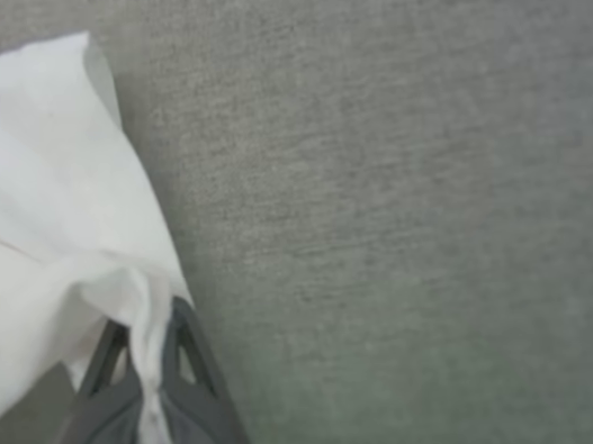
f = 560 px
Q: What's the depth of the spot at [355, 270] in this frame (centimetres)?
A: 12.7
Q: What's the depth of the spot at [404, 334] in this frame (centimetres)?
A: 12.3
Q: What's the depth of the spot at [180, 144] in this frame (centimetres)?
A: 13.6
